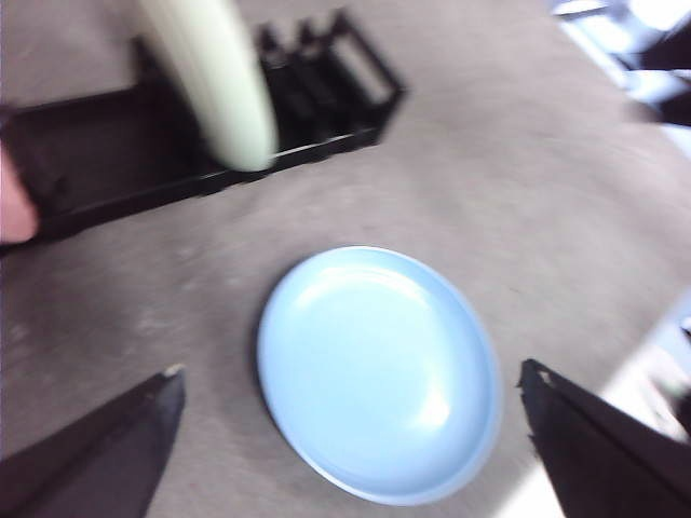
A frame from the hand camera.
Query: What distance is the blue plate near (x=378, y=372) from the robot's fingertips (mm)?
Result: ~283 mm
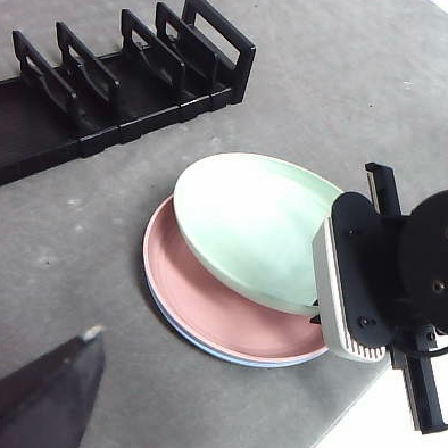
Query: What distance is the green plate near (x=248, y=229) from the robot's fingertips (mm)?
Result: ~335 mm
